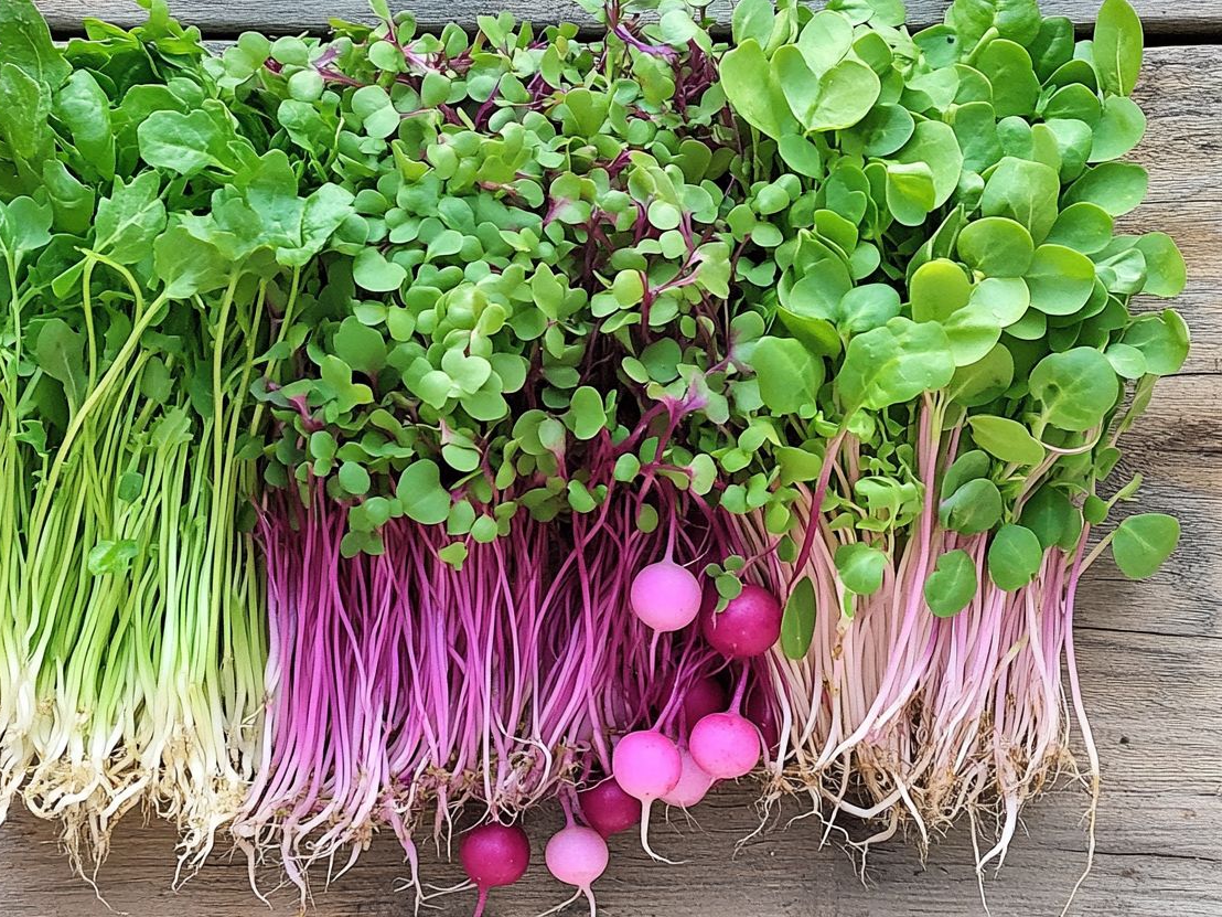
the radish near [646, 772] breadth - 1.2 cm
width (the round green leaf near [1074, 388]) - 1.4 cm
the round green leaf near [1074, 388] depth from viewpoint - 24.0 cm
